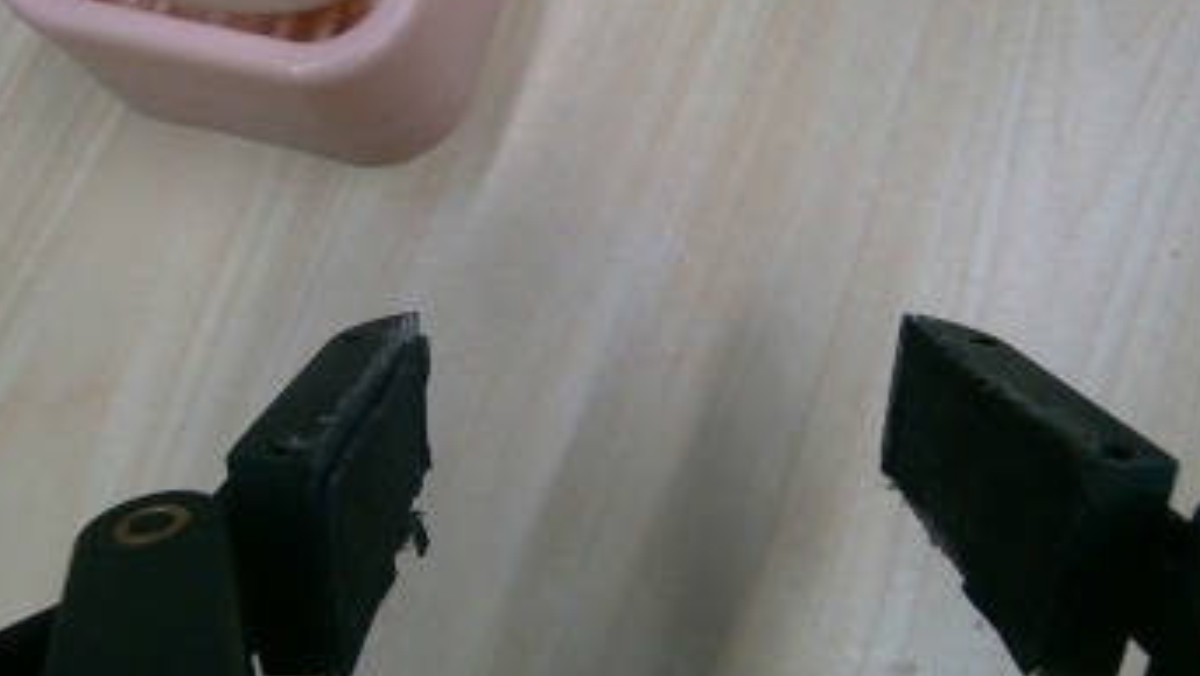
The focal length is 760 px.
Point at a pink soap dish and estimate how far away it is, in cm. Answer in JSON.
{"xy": [341, 82], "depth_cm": 12.9}
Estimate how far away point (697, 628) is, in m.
0.136
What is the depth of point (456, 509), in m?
0.143
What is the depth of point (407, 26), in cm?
12.9
